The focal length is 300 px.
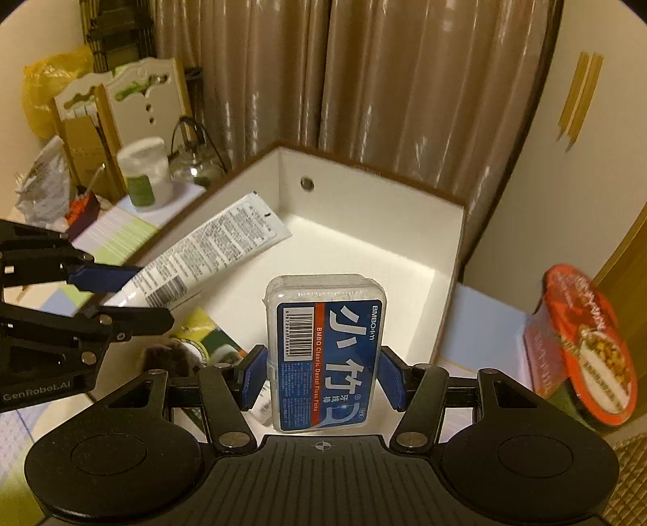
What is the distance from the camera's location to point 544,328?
0.255 meters

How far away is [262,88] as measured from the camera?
110.2cm

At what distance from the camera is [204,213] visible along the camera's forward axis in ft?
0.913

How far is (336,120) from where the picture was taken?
1120mm

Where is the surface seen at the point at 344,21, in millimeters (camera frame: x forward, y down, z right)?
(794, -933, 77)

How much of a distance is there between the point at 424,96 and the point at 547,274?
949mm

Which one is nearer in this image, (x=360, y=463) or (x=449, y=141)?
(x=360, y=463)

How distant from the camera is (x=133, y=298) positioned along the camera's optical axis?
0.477ft

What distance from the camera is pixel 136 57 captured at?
1.093 meters

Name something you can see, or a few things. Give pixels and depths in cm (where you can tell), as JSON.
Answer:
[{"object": "green packet", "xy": [210, 340], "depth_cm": 28.7}, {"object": "tube", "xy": [210, 253], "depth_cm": 17.4}, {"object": "red-lidded instant noodle bowl", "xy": [586, 347]}, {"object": "blue label", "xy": [325, 347], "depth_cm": 12.1}]

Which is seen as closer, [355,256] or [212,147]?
[355,256]

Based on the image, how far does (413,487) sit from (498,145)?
1150 millimetres

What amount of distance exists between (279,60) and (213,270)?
1.227m

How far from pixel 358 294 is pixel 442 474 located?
0.265ft

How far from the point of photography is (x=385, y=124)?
3.512 ft

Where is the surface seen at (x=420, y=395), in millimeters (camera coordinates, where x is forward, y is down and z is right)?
(76, 32, 27)

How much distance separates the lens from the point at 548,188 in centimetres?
55.1

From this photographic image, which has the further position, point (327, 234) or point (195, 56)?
point (195, 56)
